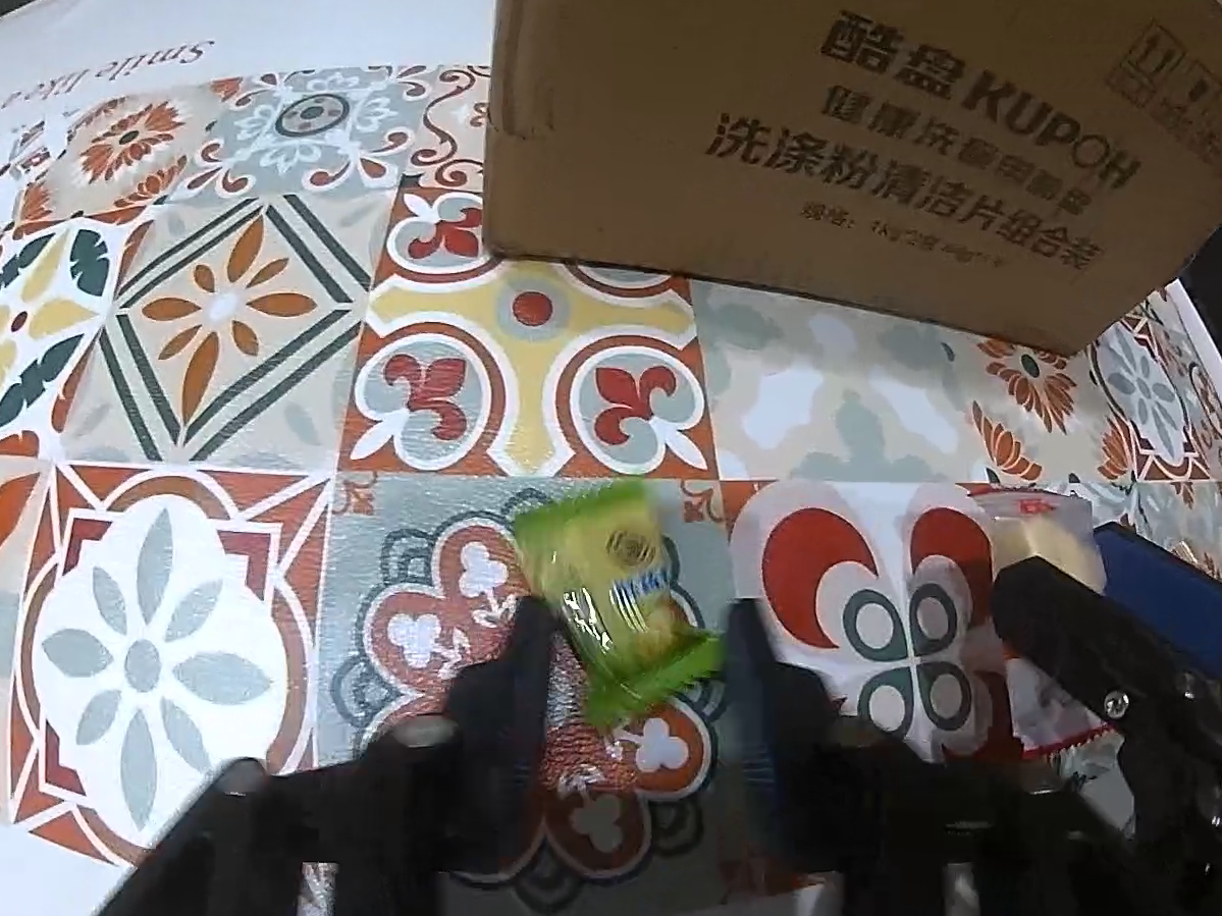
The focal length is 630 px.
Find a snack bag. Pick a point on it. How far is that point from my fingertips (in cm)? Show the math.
Where the fingertips would meet: at (636, 620), depth ≈ 13.1 cm
Snack bag: at (591, 553), depth ≈ 12.6 cm
Forward = object depth − fingertip depth = 12.6 − 13.1 = -0.5 cm
Right of the fingertips ≈ -0.9 cm
Down from the fingertips ≈ -1.5 cm
Total distance = √(forward² + right² + down²) = √((-0.5)² + (-0.9)² + (-1.5)²) = 1.8 cm
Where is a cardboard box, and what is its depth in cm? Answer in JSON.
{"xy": [817, 34], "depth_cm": 10.4}
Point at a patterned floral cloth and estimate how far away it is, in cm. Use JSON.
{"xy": [200, 411], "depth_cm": 13.1}
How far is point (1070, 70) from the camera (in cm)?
9.9
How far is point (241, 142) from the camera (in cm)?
17.9
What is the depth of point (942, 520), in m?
0.162
